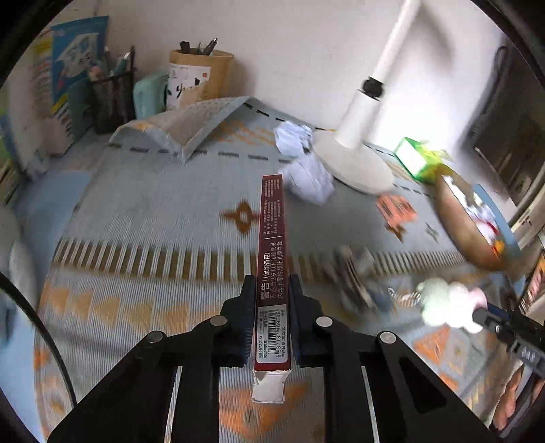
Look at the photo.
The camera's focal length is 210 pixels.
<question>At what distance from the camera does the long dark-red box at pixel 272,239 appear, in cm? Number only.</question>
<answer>13</answer>
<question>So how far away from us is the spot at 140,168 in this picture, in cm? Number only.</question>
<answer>20</answer>
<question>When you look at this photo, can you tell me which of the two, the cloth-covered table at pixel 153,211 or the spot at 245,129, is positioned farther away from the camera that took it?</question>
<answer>spot at 245,129</answer>
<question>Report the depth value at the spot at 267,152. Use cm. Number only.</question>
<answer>27</answer>
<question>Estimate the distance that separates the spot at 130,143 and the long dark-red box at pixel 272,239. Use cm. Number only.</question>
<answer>23</answer>
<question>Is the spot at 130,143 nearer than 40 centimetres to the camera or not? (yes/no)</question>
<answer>Yes.</answer>
